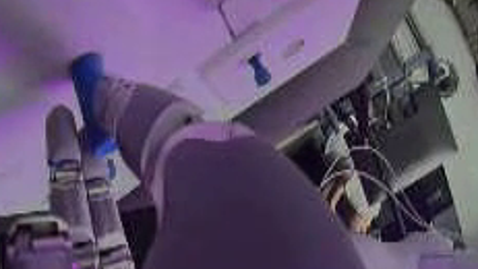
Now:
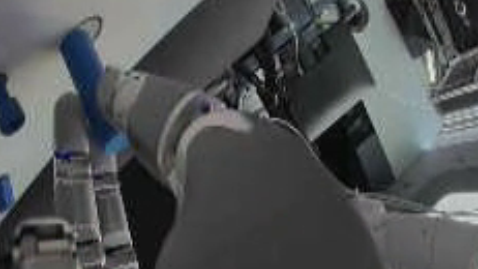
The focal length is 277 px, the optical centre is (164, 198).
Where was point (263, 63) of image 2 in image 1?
[358, 109]
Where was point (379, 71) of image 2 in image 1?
[464, 140]
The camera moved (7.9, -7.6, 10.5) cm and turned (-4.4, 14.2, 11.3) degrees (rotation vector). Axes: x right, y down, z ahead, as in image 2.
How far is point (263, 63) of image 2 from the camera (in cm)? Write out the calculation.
Same point in image 1: (358, 109)
Lens distortion: too large to triangulate
Depth by eye ≈ 75.3 cm
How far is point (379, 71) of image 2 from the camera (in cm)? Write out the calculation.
Same point in image 1: (464, 140)
Lens distortion: too large to triangulate
Depth by eye ≈ 219.4 cm
